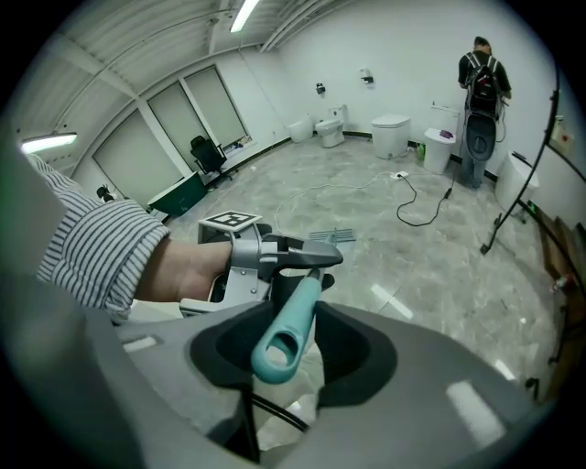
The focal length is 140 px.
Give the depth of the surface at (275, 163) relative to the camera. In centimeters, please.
Looks like 247.3 centimeters.
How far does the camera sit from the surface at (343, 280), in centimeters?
80.0 centimeters.
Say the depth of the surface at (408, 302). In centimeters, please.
About 58.7 centimeters from the camera.
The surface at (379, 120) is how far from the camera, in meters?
Somewhere near 1.289 meters.
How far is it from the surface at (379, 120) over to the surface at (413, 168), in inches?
I'd say 29.0 inches.
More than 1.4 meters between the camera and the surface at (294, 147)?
yes
